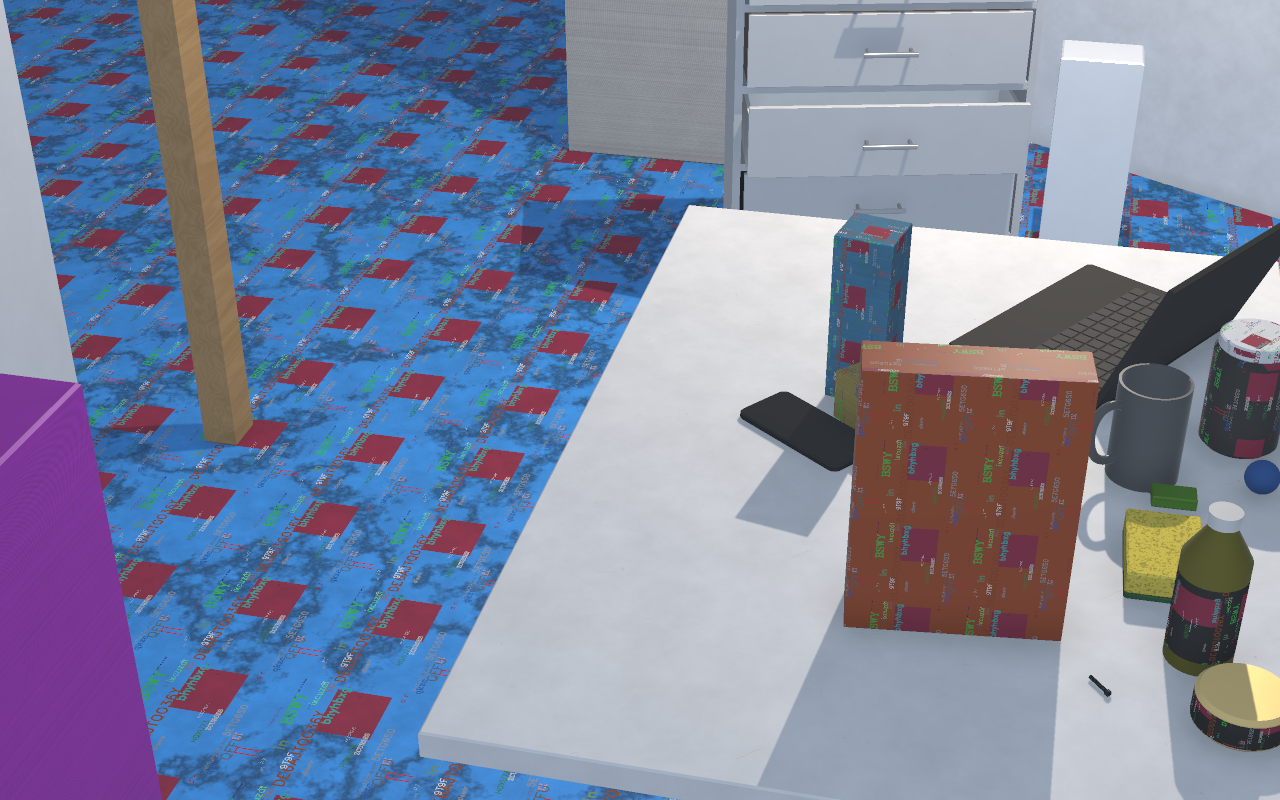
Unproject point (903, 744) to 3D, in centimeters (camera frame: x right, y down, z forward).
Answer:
(22.8, 29.8, 153.0)

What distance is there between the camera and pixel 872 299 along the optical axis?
1948mm

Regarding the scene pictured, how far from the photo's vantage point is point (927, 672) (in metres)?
1.612

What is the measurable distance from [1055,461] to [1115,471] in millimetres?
351

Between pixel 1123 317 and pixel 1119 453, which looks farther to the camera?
pixel 1123 317

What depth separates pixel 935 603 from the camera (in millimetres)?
1643

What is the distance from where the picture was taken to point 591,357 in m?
3.635

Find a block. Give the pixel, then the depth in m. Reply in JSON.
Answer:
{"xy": [1173, 497], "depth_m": 1.829}

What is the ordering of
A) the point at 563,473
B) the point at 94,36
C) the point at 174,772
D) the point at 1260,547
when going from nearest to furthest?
the point at 1260,547
the point at 563,473
the point at 174,772
the point at 94,36

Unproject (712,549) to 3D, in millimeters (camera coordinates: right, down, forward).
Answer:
(73, 150, 1777)

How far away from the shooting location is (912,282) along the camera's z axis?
2277mm

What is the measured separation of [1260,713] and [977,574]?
10.60 inches

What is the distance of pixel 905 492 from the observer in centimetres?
158.4

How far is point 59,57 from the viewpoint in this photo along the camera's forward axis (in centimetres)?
517.2

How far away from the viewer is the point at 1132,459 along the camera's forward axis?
1847 millimetres

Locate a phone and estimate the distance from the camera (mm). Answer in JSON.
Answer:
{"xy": [804, 429], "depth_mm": 1956}

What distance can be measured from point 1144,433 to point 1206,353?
1.116 feet

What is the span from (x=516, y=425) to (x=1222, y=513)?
2.009 meters

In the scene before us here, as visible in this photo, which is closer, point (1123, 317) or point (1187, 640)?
point (1187, 640)
